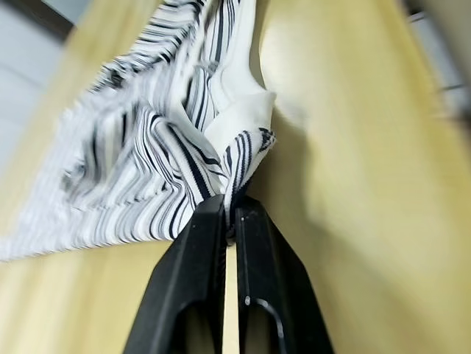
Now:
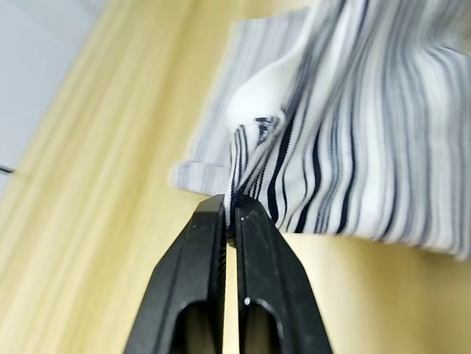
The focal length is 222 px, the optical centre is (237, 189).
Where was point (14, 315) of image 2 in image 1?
out of view
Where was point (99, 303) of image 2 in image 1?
out of view
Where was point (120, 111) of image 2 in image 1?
[12, 199]
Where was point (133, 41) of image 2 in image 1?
[36, 128]
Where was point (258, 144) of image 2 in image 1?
moved
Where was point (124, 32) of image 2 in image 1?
[34, 120]
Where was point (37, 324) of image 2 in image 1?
out of view
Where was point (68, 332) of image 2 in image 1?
out of view
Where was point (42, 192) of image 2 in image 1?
out of view
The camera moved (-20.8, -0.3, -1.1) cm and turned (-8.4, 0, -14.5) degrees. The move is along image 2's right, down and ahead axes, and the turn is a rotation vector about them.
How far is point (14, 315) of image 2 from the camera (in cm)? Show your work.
Match in image 1: out of view, so can't triangulate
Estimated depth ~ 36.9 cm
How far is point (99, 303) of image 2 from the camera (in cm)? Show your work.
Match in image 1: out of view, so can't triangulate
Estimated depth ~ 28.1 cm
